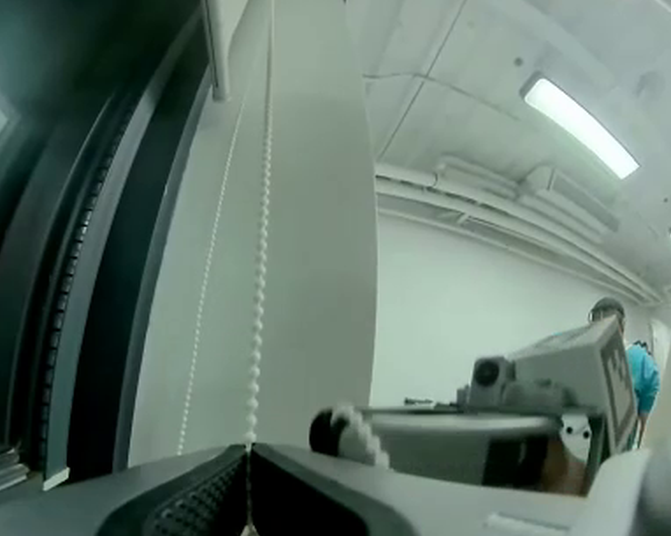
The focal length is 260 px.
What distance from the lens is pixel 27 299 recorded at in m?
0.110

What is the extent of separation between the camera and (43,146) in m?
0.151

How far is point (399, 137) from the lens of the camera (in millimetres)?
2050

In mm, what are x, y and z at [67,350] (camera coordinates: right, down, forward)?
(-197, 56, 125)

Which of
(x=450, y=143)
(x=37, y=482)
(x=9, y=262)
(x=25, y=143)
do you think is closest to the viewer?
(x=37, y=482)

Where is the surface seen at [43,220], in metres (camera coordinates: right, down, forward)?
(-0.227, -0.053, 0.132)

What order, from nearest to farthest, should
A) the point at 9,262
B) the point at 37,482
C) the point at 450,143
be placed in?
the point at 37,482
the point at 9,262
the point at 450,143

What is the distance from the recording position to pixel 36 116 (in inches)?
6.30

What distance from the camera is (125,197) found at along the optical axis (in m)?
0.208

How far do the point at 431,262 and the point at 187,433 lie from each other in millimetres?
2384

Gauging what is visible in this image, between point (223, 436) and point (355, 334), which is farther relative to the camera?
point (355, 334)

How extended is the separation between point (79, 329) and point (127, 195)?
141 millimetres

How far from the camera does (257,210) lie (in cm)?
28.1

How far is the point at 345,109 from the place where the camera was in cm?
37.5

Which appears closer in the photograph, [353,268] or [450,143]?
[353,268]

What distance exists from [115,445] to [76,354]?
0.286ft

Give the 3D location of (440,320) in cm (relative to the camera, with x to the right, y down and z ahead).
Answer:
(87.0, 40.6, 220.9)

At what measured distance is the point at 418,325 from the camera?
2.136 m

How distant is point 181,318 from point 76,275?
0.105 metres

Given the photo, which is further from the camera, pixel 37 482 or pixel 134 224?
pixel 134 224

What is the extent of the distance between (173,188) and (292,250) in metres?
0.144

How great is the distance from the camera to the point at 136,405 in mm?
176

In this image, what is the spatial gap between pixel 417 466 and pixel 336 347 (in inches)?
6.68
